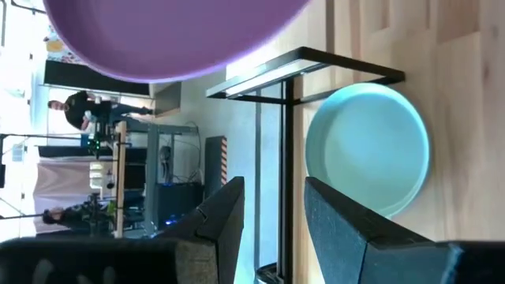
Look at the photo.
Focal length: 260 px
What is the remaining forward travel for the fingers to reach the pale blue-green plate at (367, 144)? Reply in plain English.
23.9 centimeters along the approach axis.
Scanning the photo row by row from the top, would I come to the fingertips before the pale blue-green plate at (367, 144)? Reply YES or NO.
NO.
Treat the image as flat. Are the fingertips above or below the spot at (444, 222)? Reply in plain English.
The fingertips appear above the spot at (444, 222) in the image.
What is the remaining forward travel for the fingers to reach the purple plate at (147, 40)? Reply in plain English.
6.5 centimeters along the approach axis.
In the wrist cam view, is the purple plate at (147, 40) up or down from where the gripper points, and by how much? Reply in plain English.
Estimate: 6.2 centimeters up.
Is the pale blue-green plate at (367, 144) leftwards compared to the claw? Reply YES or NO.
NO
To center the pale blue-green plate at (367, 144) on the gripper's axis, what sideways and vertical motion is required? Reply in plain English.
Shift 14.7 centimeters right and 6.7 centimeters down.
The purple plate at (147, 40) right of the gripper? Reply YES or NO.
NO
